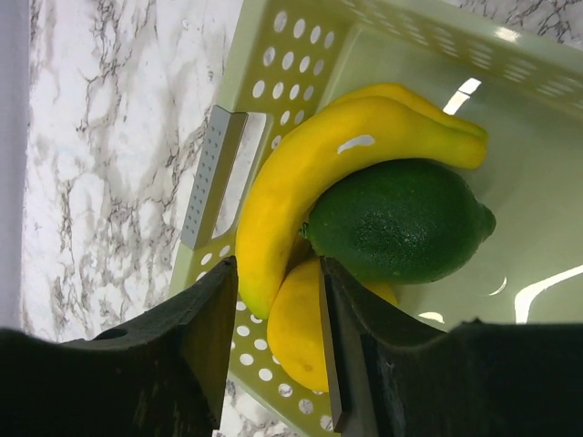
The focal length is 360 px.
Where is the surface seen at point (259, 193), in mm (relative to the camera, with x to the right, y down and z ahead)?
(-17, -14, 176)

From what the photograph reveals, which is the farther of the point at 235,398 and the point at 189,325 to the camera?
the point at 235,398

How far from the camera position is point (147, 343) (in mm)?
64

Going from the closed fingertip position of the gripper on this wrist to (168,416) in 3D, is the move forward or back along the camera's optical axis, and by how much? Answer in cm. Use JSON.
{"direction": "back", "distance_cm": 8.1}

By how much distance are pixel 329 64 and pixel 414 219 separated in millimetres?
105

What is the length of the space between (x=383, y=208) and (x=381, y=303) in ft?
0.240

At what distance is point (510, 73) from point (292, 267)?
0.140m

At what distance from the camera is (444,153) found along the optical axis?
15.3 cm

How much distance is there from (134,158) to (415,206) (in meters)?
0.260

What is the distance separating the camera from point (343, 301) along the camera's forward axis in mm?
96

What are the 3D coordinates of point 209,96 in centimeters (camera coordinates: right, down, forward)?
(-6.3, -9.2, 26.1)

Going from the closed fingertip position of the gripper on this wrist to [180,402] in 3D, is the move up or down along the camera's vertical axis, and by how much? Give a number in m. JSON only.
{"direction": "down", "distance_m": 0.018}

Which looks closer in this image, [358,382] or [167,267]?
[358,382]

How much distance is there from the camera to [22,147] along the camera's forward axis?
400 mm

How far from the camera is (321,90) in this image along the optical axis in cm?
21.1

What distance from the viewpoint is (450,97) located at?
189 millimetres

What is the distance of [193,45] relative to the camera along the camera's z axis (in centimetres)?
25.5

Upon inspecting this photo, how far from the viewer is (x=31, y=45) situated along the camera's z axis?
0.343 m

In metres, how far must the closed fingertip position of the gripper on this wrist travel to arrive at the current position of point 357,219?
0.043

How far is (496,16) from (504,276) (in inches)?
5.32

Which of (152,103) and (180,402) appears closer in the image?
(180,402)

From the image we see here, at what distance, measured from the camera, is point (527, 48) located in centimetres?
10.3

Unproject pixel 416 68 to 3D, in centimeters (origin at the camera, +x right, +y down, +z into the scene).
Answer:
(6.6, -8.3, 19.2)

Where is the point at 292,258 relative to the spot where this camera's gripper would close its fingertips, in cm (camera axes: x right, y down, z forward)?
(0.5, 0.1, 5.2)

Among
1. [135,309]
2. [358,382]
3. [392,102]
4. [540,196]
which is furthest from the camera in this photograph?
[135,309]

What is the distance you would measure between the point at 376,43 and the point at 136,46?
0.640ft

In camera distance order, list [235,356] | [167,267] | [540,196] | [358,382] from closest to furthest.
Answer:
[358,382]
[540,196]
[235,356]
[167,267]
